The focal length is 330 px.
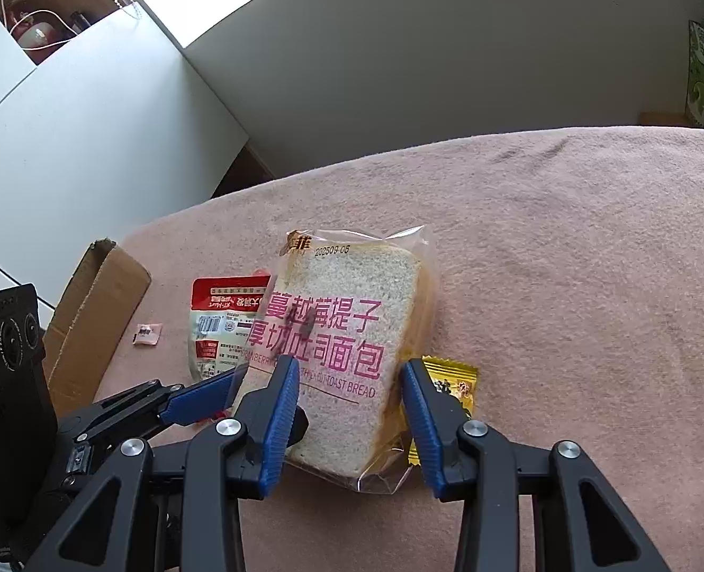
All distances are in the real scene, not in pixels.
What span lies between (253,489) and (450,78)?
68.2 cm

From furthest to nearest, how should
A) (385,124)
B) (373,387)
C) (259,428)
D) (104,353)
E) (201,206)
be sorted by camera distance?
(385,124)
(201,206)
(104,353)
(373,387)
(259,428)

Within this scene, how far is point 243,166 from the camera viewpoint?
822 millimetres

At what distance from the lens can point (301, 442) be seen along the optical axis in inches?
4.61

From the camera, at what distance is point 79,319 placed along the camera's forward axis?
0.25 metres

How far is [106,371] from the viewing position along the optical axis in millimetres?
278

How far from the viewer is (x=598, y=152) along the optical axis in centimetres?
15.5

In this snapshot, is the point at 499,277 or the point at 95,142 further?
the point at 95,142

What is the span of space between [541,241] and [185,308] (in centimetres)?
27.4

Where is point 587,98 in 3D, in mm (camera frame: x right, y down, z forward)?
(479, -376, 447)

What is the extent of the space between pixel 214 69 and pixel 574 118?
815 millimetres

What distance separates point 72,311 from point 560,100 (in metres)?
0.94

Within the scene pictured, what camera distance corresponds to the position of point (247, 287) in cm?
19.9

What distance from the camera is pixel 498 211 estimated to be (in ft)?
0.56

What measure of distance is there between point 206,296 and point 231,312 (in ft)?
0.08

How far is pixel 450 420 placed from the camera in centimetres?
8.0

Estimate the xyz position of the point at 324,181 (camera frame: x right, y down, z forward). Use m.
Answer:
(-0.023, -0.087, 0.260)

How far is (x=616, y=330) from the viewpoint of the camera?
0.361 feet

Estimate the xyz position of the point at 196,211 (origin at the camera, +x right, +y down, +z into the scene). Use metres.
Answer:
(-0.187, -0.090, 0.354)

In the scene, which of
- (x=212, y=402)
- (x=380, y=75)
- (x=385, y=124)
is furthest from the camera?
(x=385, y=124)

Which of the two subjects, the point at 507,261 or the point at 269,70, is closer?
the point at 507,261

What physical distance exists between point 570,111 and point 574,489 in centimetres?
72.1
